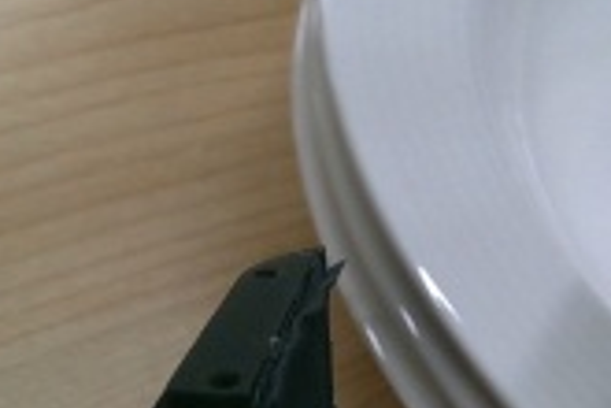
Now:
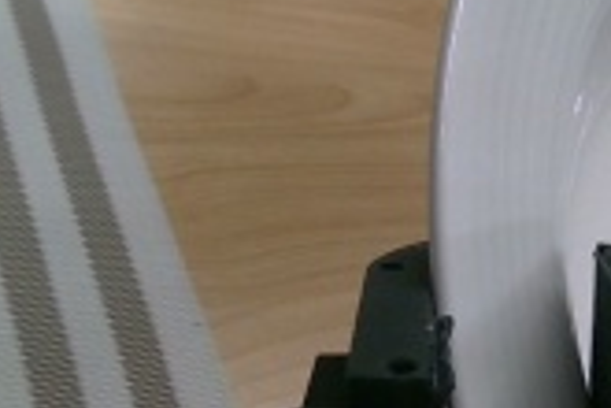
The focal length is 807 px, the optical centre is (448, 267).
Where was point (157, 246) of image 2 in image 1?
out of view
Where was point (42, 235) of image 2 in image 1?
out of view
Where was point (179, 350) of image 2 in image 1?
out of view
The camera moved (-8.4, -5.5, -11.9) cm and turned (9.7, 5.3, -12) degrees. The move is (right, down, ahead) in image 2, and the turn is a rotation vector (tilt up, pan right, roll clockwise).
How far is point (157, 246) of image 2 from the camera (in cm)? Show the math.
Match in image 1: out of view, so can't triangulate
Depth ≈ 23.5 cm
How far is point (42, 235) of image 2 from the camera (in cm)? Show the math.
Match in image 1: out of view, so can't triangulate
Depth ≈ 21.6 cm
